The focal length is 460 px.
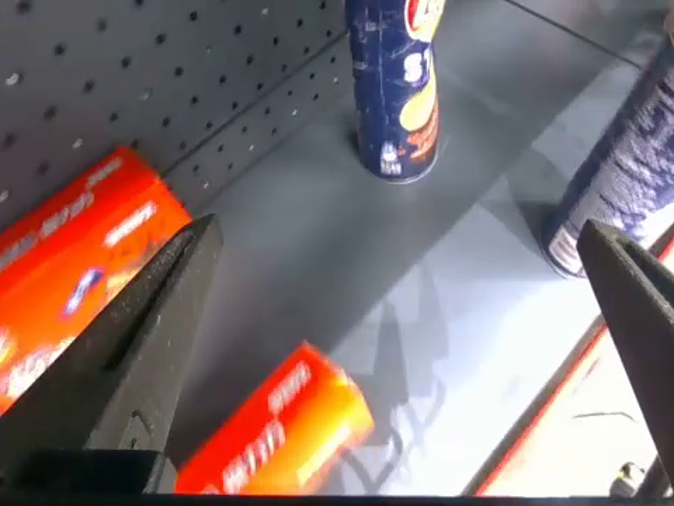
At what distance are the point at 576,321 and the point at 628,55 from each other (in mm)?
274

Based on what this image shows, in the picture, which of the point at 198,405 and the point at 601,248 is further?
the point at 198,405

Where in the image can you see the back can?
[392,85]

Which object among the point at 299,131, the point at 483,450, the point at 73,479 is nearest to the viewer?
the point at 73,479

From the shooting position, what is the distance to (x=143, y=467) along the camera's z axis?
67 millimetres

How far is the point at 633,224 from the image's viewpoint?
0.258 m

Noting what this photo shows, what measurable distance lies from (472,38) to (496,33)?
0.024 m

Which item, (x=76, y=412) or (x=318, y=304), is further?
(x=318, y=304)

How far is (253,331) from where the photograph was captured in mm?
328

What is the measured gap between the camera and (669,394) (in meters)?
0.085

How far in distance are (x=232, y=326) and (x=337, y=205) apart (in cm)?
12.2

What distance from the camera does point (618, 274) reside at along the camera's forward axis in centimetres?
10.4

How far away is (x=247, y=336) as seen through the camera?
327 mm

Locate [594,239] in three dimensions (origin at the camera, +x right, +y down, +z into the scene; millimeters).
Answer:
(66, -3, 116)

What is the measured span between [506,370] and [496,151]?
0.181 metres

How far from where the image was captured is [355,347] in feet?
1.031

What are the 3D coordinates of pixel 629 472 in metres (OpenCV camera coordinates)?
(0.182, 0.137, 0.274)

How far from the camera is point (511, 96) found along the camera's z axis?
0.401 metres
